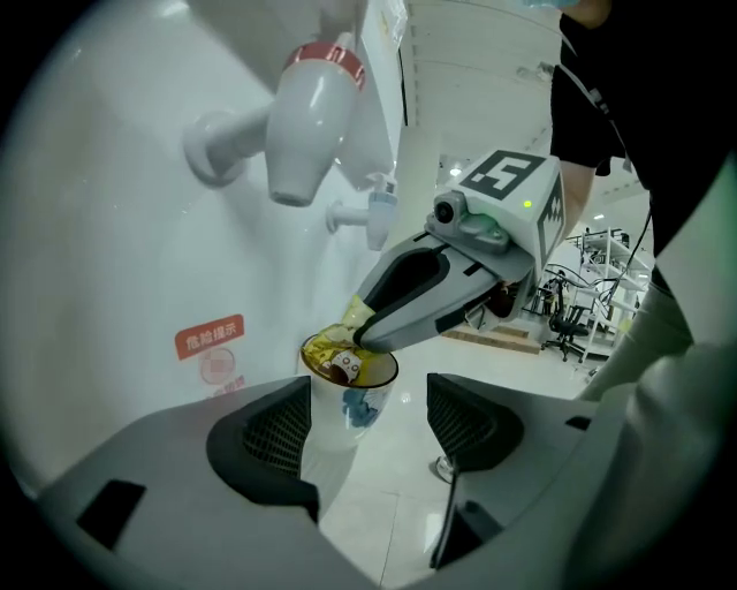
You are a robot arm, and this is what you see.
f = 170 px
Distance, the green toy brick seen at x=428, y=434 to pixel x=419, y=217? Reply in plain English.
I can't find the green toy brick in this picture.
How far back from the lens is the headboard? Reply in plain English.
I can't see the headboard here.
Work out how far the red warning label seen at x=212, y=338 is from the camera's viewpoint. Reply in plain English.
0.059 m, roughly.
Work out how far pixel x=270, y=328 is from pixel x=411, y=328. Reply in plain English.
0.090 m
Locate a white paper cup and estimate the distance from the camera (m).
x=349, y=407, 0.092 m
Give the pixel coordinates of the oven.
I can't tell, because I don't see any oven.
